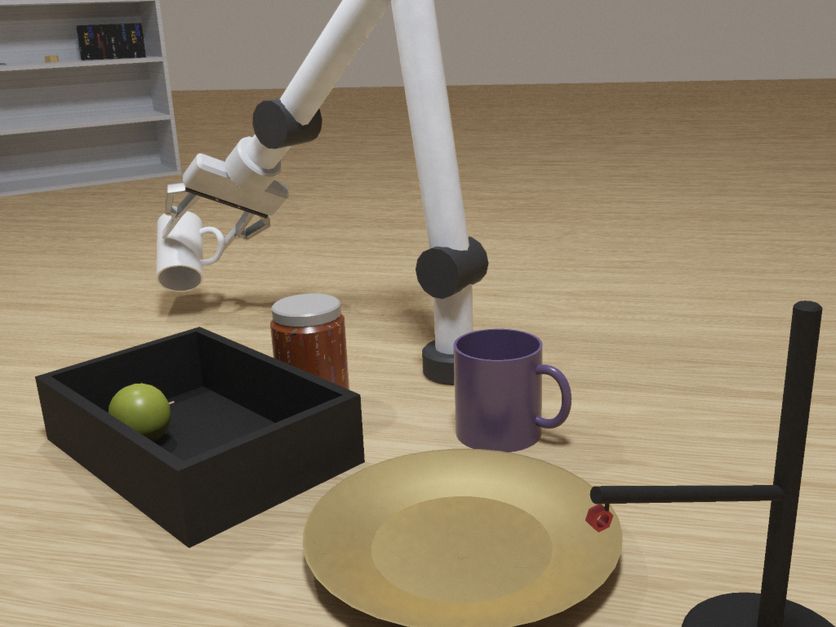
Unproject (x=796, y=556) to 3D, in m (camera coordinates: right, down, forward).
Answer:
(0.306, 0.196, 0.695)

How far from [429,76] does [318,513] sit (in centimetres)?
49.2

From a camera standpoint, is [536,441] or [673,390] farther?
[673,390]

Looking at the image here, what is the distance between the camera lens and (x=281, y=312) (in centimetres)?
93.2

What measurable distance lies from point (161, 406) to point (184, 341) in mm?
144

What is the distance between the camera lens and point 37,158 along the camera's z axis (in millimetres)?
2494

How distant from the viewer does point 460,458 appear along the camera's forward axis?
0.828 metres

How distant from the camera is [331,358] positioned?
0.945m

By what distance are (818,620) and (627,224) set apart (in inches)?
48.76

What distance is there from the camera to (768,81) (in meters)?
4.695

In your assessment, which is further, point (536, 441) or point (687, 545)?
point (536, 441)

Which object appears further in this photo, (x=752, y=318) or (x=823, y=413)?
(x=752, y=318)

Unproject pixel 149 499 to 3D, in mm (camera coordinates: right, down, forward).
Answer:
(-241, 167, 773)

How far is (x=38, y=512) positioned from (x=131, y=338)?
0.462 meters

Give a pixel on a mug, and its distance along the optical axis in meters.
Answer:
[184, 253], 1.260 meters

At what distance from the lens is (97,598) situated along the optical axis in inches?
26.65

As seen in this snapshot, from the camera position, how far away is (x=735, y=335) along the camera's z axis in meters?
1.158

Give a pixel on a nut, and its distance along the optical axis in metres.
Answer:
[602, 520], 0.485 metres

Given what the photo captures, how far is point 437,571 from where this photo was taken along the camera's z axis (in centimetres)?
68.8
